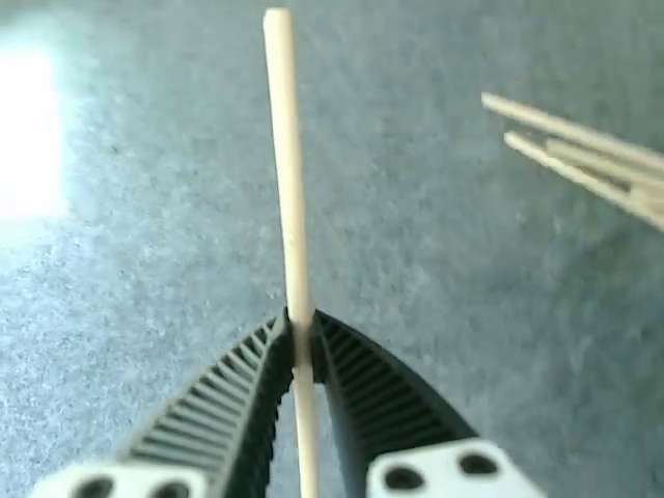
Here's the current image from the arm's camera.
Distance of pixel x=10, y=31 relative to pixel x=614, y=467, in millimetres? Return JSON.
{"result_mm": 531}

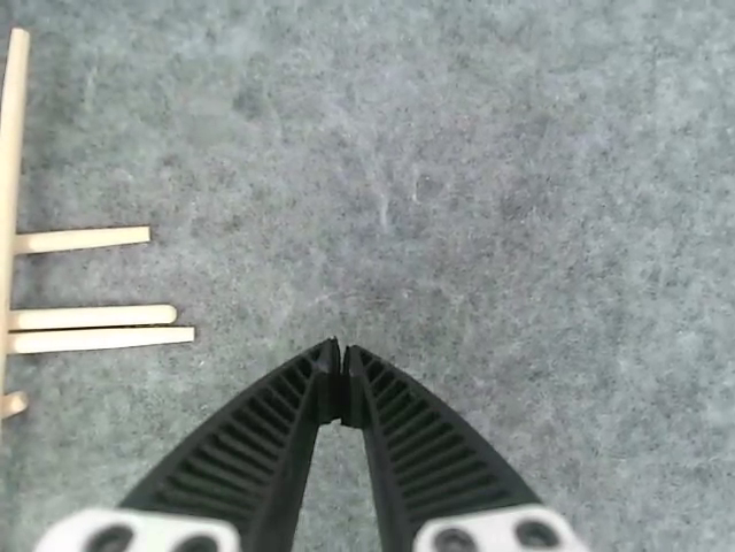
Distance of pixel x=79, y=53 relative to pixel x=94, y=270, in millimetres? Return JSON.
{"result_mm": 69}

